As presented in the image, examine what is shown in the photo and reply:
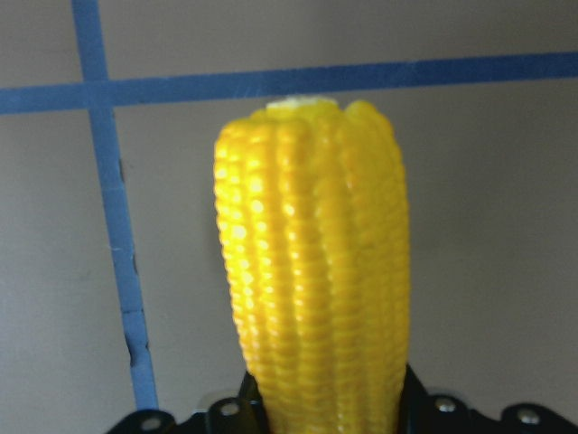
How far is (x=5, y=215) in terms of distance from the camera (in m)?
0.17

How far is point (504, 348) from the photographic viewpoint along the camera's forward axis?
187mm

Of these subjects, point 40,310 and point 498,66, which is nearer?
point 498,66

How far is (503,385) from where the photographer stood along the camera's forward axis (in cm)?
19.2

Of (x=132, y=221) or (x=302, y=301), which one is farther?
(x=132, y=221)

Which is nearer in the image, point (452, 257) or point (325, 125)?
point (325, 125)

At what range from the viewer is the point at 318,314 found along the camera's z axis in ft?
0.32

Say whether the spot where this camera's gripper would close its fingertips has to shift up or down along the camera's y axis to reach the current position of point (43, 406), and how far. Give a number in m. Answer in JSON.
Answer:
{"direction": "down", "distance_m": 0.029}

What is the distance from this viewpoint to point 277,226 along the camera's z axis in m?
0.09

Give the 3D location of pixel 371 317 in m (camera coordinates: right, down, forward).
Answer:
(0.019, 0.025, 0.101)

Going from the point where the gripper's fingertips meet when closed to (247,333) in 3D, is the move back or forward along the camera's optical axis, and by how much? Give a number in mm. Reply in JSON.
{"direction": "back", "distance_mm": 52}

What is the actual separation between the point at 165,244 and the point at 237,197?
0.09 meters

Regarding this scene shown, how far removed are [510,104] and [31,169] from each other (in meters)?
0.19

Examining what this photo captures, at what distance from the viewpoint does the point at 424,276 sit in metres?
0.18

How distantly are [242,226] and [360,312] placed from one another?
35 mm

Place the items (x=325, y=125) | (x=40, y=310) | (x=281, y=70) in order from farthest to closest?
(x=40, y=310)
(x=281, y=70)
(x=325, y=125)

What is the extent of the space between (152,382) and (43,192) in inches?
3.71

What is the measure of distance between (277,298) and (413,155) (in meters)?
0.10

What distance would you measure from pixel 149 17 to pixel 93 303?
4.64 inches

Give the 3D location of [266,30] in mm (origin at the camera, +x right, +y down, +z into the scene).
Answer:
(-10, -68, 154)

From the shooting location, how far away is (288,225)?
93 millimetres

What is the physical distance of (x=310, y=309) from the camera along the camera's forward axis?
0.320 feet

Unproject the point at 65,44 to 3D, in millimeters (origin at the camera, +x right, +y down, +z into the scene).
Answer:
(-84, -63, 154)

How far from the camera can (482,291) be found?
18.1cm

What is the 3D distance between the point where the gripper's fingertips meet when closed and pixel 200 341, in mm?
58

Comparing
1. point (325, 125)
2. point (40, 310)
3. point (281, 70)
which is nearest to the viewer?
point (325, 125)

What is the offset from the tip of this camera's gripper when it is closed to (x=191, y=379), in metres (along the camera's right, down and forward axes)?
(-0.058, 0.015, 0.028)
